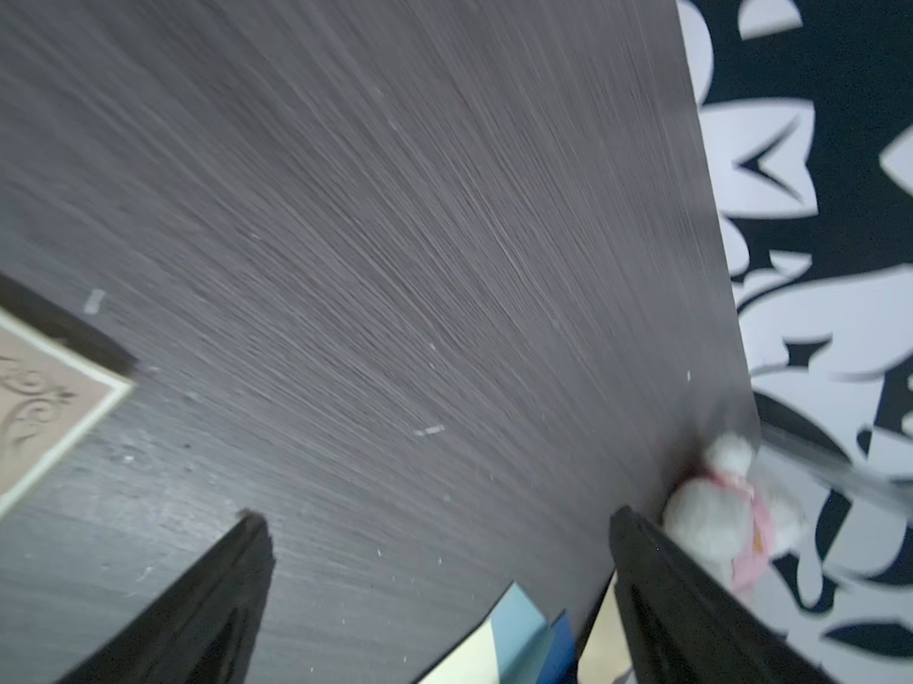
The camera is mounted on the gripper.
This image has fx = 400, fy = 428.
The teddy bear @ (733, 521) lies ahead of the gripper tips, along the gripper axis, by 205 mm.
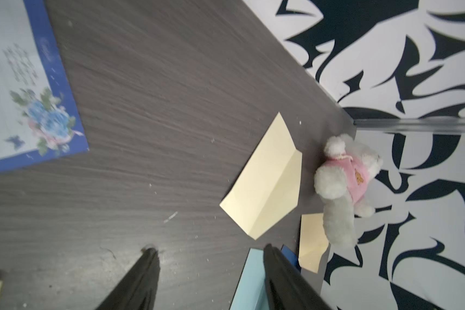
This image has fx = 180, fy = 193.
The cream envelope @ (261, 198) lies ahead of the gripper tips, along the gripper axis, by 234 mm.
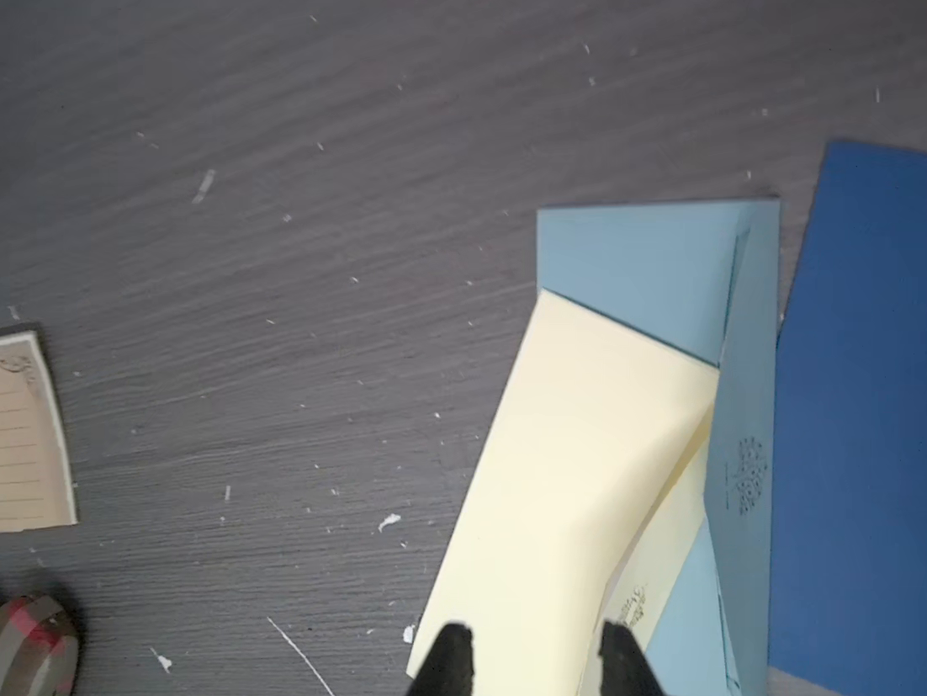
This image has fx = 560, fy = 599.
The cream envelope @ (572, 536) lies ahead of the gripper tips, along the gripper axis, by 144 mm.
